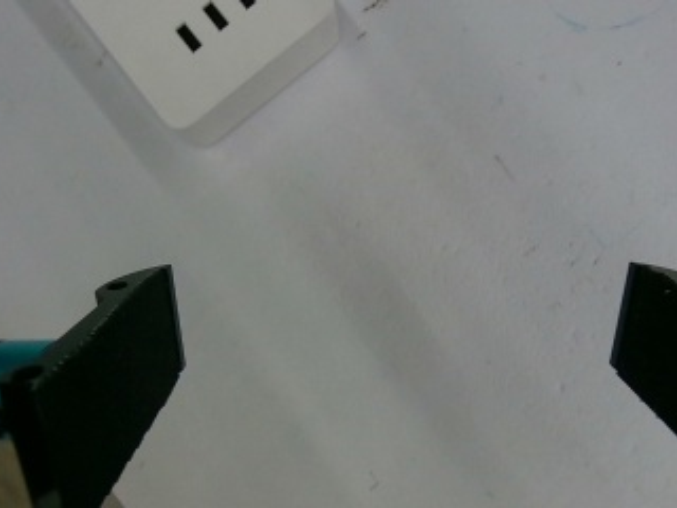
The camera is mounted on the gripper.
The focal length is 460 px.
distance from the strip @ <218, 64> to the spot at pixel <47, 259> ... 0.124 metres
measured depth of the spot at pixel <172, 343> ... 0.098 metres
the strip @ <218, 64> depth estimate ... 0.187 metres
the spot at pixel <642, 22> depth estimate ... 0.208 metres
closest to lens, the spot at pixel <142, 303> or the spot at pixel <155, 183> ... The spot at pixel <142, 303>
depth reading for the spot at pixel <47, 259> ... 0.219 metres
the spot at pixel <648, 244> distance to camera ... 0.206 metres
